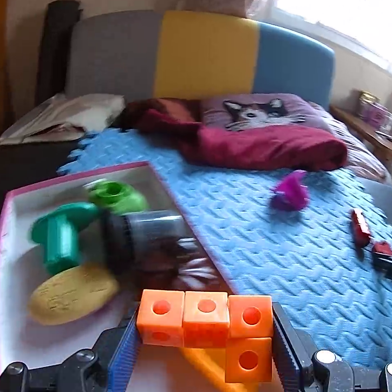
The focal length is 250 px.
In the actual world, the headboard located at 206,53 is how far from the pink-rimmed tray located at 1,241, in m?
0.934
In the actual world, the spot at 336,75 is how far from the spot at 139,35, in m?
1.063
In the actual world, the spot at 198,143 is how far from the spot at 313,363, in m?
0.358
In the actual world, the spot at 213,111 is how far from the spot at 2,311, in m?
0.824
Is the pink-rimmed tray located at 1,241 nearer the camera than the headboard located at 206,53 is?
yep
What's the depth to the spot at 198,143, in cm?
39.1
